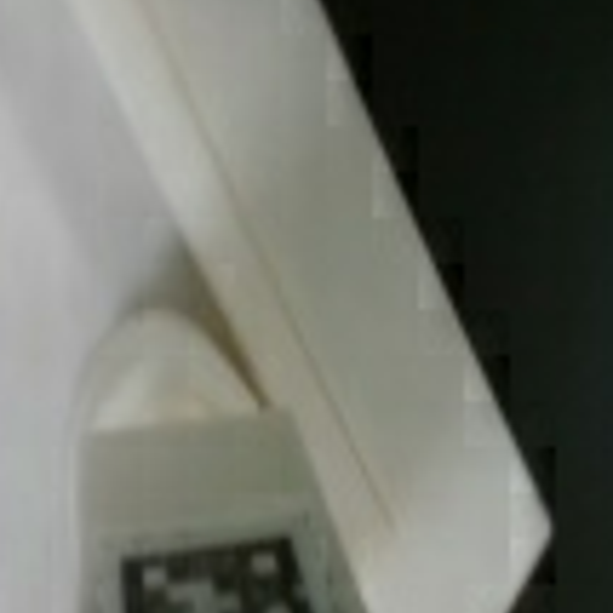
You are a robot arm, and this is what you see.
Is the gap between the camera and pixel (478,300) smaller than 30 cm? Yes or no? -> Yes
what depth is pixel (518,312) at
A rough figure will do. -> 18 cm
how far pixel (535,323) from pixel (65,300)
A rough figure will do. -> 9 cm
